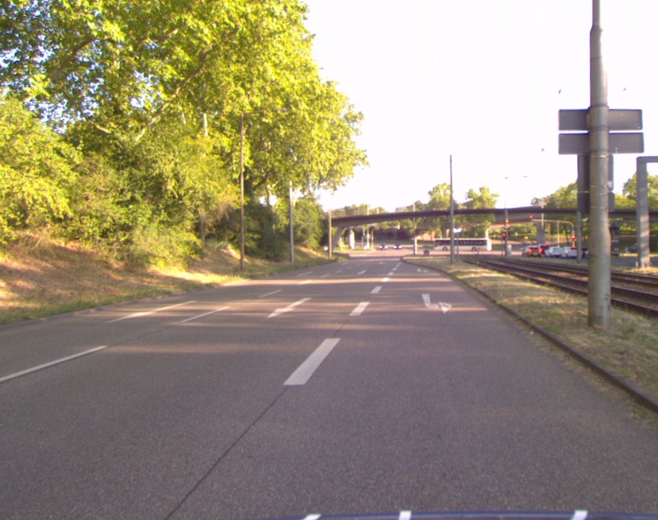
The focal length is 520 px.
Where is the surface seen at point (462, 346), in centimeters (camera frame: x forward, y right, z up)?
(832, 224, -142)

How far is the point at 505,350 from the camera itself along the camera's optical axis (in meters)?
7.73

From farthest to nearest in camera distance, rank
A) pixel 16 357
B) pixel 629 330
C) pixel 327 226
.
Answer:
pixel 327 226, pixel 16 357, pixel 629 330

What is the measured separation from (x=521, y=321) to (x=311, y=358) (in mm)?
4196

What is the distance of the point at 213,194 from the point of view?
26.4 metres

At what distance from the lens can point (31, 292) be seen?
1773cm

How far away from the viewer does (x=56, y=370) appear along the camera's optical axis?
8.42 meters

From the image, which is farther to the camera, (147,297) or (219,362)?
(147,297)

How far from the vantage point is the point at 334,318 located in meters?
12.5

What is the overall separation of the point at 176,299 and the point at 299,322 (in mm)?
9076

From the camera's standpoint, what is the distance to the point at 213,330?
11.7 m

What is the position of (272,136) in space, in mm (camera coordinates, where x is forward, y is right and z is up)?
(47079, -4590, 10931)

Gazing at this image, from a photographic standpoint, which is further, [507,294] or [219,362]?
[507,294]

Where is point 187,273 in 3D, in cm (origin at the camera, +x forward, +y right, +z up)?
(2882, -714, -68)

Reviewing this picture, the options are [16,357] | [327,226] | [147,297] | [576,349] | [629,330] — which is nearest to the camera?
[576,349]

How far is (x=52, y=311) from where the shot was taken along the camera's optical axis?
15576 millimetres

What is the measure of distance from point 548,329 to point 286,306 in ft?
28.7

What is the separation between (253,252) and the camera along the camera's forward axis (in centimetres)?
4426

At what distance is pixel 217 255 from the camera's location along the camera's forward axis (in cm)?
3738

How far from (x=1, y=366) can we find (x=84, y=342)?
1.90 meters

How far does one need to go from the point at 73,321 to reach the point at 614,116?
1379cm

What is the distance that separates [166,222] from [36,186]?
37.4 ft

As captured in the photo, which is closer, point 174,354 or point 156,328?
point 174,354
